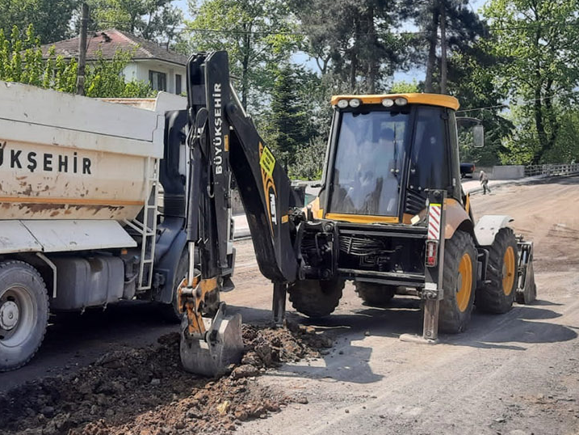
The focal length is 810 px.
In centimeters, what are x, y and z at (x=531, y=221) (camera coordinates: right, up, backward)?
(806, -15, -2765)

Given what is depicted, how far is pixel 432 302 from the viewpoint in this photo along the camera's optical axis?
8.75 meters

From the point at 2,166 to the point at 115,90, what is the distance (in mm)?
19160

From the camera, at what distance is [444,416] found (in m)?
6.09

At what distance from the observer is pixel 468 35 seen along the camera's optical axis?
4405cm

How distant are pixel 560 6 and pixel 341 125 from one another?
51333 mm

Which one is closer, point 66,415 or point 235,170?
point 66,415

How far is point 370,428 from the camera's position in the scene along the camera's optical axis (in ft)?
18.7

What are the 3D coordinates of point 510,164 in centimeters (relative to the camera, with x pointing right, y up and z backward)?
(1516, 364, -5689)

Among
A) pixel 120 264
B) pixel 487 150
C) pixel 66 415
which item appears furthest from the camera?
pixel 487 150

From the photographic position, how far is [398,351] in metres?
8.27

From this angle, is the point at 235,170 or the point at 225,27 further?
the point at 225,27

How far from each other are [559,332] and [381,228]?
258 centimetres

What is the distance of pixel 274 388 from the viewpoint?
6.57 m

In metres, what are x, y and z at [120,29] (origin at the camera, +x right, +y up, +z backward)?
(-13.02, 14.47, -61.78)

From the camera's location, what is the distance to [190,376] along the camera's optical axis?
6.81 m

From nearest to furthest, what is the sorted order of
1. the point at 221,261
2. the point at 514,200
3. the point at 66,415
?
the point at 66,415
the point at 221,261
the point at 514,200

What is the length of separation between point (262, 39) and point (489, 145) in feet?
59.3

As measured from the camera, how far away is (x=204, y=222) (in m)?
6.97

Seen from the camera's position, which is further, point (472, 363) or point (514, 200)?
point (514, 200)

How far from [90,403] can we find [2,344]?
1471 millimetres

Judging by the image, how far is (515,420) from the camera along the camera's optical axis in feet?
20.2

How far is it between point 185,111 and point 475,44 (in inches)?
1471
